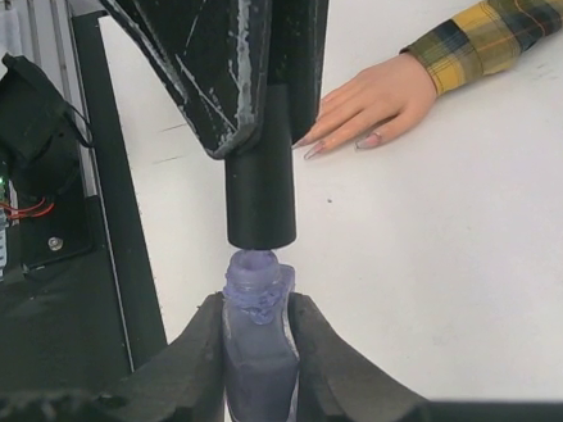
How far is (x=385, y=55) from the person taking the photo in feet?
1.974

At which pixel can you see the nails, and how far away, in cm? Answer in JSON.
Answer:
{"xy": [369, 141], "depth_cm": 52.4}

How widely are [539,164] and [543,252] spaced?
9.9 centimetres

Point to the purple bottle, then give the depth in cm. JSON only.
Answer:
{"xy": [262, 389], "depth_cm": 11.2}

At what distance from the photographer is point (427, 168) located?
0.521 m

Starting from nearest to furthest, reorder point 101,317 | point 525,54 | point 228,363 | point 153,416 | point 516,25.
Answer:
1. point 153,416
2. point 228,363
3. point 101,317
4. point 516,25
5. point 525,54

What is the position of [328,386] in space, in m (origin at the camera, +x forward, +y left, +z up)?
(0.081, -0.008, -0.029)

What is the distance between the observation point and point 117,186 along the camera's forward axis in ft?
1.728

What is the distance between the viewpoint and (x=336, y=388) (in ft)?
0.263

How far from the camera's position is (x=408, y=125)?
52.8 centimetres

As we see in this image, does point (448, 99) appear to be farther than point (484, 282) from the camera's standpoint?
Yes

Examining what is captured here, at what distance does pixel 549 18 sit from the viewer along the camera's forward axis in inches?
22.66

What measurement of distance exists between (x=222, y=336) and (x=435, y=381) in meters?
0.350

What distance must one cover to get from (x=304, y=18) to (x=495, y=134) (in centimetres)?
49.5

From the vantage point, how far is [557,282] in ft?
1.490

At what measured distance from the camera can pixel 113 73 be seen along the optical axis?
1.992ft

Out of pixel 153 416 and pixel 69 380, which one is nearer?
pixel 153 416

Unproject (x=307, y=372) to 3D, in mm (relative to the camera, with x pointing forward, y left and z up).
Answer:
(98, -5, -32)

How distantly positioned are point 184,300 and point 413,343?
0.210 meters
